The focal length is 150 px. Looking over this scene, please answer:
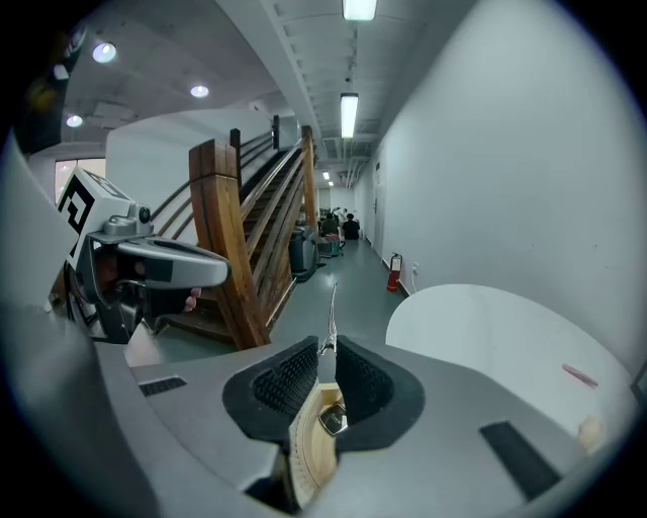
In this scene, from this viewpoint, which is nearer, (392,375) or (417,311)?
(392,375)

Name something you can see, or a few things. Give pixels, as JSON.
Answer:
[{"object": "thin metal clip", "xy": [331, 309]}]

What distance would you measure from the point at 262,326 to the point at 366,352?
97.6 cm

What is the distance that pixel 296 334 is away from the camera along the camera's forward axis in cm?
129.4

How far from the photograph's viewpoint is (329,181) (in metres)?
4.326

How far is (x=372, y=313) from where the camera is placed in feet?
4.970

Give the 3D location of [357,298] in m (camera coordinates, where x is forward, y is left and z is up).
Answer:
(1.779, -0.343, -0.435)

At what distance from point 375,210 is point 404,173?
5.826 feet

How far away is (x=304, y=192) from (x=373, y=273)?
1779 mm

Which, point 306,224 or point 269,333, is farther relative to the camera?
point 306,224

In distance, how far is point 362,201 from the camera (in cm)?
454.5

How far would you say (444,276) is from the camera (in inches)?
37.23

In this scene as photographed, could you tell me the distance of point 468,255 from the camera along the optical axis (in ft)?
2.307

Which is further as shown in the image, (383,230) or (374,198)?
(374,198)

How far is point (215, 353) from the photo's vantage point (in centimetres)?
96.3

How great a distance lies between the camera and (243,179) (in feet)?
9.097

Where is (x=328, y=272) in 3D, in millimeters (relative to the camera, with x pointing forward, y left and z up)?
(2530, 6, -170)

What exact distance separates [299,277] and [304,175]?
170.2cm
